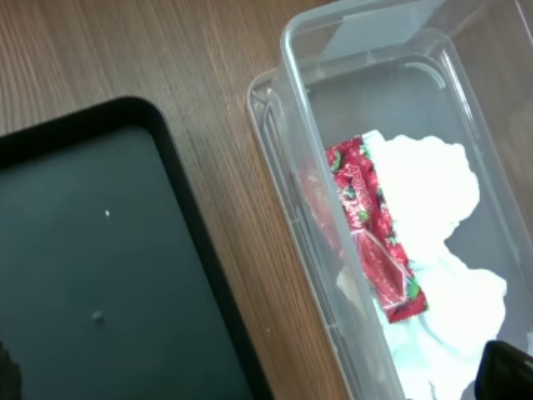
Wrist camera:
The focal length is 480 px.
Which way does the red wrapper travel if it's shoved inward, toward the photo's middle, right or left?
A. right
B. left
B
Turn this picture through a half turn: is the red wrapper then on the left or right of it?
A. right
B. left
B
